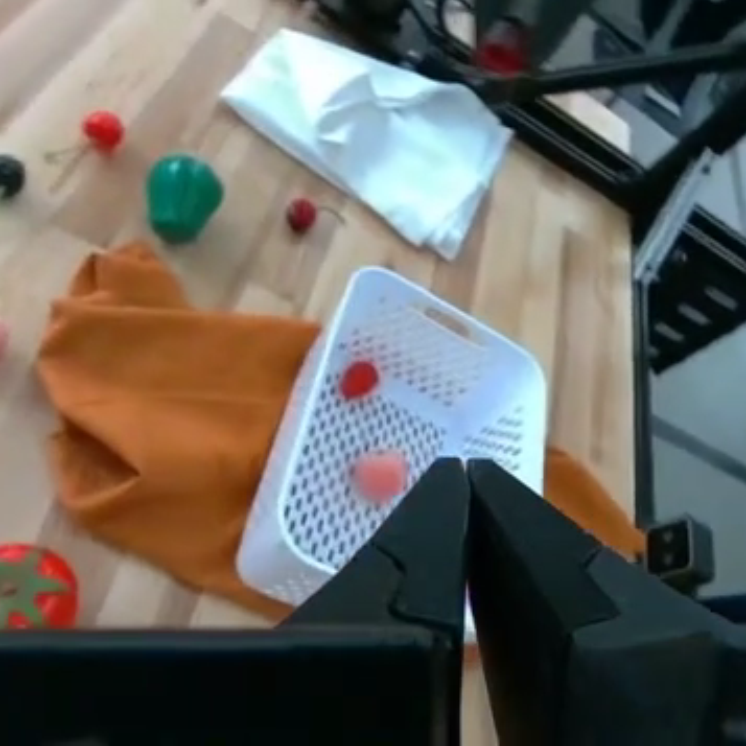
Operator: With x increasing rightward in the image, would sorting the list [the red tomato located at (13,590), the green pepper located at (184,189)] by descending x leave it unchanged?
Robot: No
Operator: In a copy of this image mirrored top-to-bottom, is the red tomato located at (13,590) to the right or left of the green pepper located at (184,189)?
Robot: Left
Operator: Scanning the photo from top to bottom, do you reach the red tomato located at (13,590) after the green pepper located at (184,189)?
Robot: Yes
